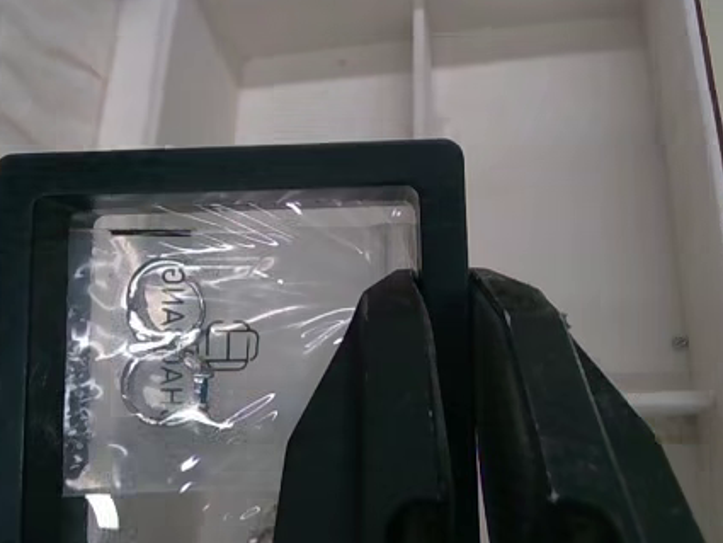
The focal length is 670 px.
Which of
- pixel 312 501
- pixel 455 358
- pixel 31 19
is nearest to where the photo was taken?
pixel 312 501

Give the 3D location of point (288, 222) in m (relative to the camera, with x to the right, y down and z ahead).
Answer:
(-0.012, -0.008, 0.108)

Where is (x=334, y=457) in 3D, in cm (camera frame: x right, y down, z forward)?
(-0.3, 1.8, 6.7)

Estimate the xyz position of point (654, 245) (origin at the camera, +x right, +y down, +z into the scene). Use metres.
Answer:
(0.096, -0.009, 0.218)

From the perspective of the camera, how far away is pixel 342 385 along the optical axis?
0.249 feet

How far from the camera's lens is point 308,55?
0.27 meters

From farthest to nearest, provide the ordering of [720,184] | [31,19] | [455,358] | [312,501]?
1. [31,19]
2. [720,184]
3. [455,358]
4. [312,501]

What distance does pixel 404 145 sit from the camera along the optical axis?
0.10m

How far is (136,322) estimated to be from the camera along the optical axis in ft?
0.35

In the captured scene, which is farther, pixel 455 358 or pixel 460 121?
pixel 460 121

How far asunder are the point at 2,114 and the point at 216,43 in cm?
8.6

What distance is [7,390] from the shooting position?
100mm

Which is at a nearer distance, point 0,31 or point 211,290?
point 211,290

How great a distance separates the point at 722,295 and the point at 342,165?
0.381 feet

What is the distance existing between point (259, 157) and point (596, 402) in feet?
0.20

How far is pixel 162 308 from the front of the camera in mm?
108

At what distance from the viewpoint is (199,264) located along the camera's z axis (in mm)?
109

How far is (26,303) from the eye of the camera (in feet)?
0.33

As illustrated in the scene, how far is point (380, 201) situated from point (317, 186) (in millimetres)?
11

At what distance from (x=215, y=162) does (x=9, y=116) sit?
0.439ft

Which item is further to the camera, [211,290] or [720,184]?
[720,184]

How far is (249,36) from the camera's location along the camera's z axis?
0.859 feet
